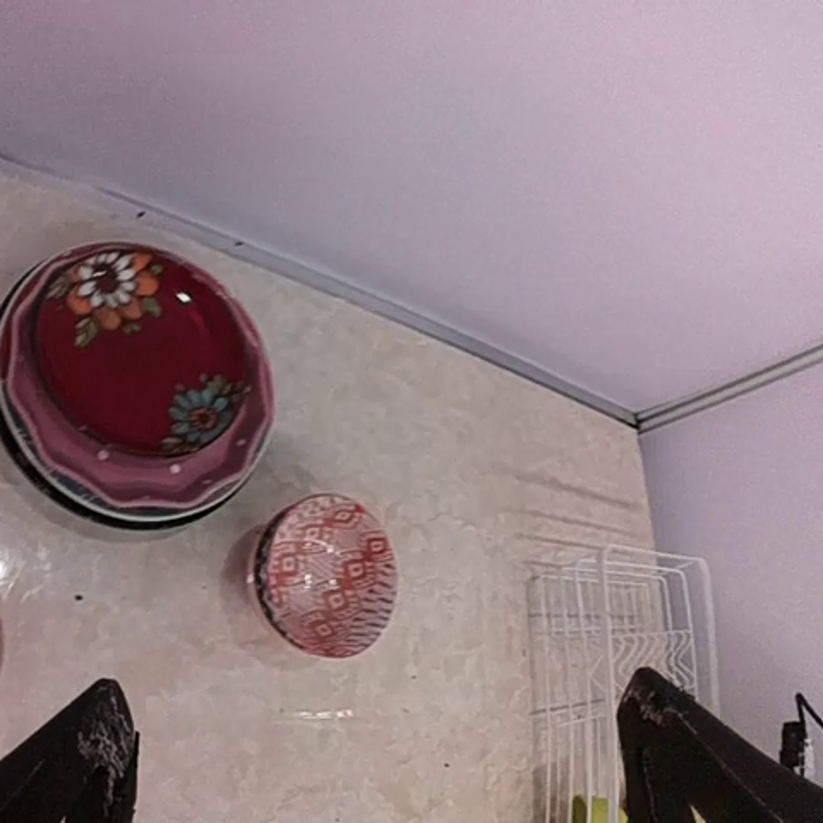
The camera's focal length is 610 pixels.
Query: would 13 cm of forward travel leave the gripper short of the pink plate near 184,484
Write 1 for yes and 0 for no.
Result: 1
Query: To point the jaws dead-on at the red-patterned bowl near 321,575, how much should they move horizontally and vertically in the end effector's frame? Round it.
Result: 0.04 m to the left; 0.23 m down
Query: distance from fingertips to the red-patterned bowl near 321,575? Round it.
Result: 0.38 m
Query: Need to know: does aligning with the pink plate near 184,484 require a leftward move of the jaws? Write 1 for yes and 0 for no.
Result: 1
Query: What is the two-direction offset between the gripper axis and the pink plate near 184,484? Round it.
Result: 0.12 m to the left; 0.13 m down
